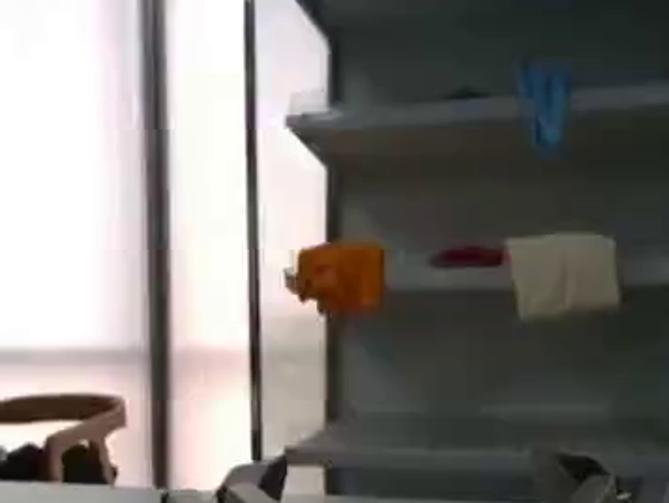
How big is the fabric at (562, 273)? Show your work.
Real size ≈ 19.1 cm
Endpoints: (513, 281), (615, 266)
Apparent size = √((615 − 513)² + (281 − 266)²) = 103 px
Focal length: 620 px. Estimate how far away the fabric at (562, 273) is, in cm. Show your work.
Depth = focal length × real size / apparent size = 620 × 19.1 / 103 = 115.0 cm
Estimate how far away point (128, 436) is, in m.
2.10
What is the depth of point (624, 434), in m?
1.35
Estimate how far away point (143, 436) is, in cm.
208.8
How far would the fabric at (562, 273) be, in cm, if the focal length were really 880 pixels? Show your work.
Depth = focal length × real size / apparent size = 880 × 19.1 / 103 = 163.2 cm
